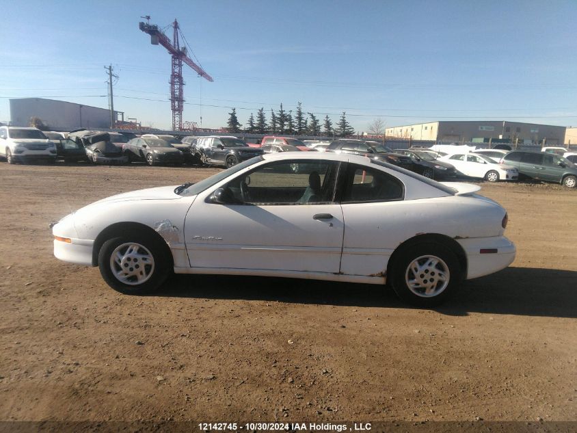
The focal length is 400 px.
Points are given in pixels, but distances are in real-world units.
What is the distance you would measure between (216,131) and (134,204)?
191ft

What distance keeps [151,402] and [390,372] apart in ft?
5.55

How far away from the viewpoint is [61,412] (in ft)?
8.07

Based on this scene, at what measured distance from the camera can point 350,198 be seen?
413cm

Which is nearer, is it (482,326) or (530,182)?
(482,326)

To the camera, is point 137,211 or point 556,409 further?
point 137,211

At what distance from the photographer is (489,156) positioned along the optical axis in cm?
2045

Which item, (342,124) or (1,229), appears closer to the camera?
(1,229)

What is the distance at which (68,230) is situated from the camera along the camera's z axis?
14.0ft

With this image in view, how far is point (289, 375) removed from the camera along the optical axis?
2914 millimetres

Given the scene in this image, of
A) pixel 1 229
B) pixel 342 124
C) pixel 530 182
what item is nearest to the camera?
pixel 1 229

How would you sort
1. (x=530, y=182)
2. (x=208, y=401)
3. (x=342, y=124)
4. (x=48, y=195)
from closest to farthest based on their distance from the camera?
1. (x=208, y=401)
2. (x=48, y=195)
3. (x=530, y=182)
4. (x=342, y=124)

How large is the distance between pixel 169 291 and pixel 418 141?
4909 cm

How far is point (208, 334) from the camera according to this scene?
3459mm

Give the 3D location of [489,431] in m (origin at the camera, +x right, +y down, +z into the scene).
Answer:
(1.21, 1.29, 2.41)

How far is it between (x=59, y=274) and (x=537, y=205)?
39.9 feet

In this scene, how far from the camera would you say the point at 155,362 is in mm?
3023

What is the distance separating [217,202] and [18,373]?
2.16 m

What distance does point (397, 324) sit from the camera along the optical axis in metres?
3.76

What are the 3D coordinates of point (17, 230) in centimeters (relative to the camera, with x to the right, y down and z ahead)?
(-463, 23, 682)

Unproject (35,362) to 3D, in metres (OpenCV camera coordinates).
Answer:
(-1.88, 1.08, 2.96)

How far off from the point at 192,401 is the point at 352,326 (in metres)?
1.64

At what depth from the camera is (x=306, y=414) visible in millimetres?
2508
